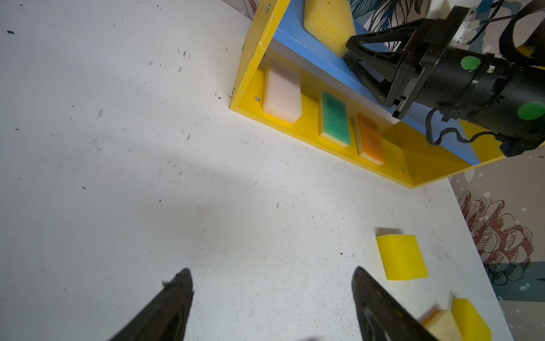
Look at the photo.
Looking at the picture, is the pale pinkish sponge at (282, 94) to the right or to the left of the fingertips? right
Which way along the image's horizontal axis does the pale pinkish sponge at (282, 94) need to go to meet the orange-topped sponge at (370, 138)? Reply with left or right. right
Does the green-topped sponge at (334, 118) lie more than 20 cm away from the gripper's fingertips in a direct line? Yes.
